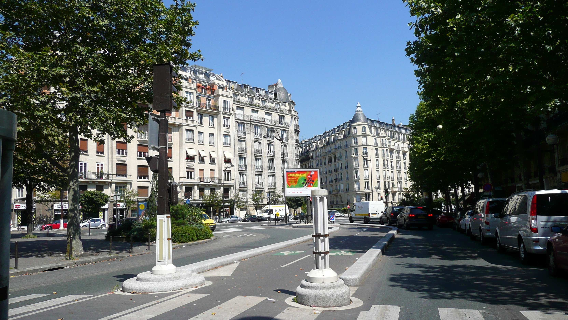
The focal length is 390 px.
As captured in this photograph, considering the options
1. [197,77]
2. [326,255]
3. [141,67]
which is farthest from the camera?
[197,77]

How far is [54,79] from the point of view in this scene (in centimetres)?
1415

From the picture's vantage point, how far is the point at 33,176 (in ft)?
92.5

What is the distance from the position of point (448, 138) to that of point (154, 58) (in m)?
15.6

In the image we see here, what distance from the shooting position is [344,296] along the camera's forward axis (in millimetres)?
6273

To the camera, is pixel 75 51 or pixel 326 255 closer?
pixel 326 255

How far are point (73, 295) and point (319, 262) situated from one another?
202 inches

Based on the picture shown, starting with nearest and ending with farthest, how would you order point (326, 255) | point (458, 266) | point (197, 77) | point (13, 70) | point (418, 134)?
point (326, 255) < point (458, 266) < point (13, 70) < point (418, 134) < point (197, 77)

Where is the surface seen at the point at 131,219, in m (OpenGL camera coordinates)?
(-10.50, -4.11, -27.05)

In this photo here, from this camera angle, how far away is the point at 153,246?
20750 mm

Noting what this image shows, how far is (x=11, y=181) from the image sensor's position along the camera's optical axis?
2002 millimetres

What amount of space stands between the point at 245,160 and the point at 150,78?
54.7 metres

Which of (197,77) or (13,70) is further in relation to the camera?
(197,77)

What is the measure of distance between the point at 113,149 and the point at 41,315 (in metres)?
51.6

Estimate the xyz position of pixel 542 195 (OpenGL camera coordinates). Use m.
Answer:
(6.78, -0.94, -10.32)

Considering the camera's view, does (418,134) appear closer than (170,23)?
No

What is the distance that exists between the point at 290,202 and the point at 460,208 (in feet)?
122

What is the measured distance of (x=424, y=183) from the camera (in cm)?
4700

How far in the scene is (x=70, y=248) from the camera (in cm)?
1546

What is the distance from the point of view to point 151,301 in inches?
273

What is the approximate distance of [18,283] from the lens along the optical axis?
1034 cm

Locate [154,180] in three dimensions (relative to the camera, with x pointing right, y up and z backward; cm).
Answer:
(-919, -148, -2786)

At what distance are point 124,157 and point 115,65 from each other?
1655 inches
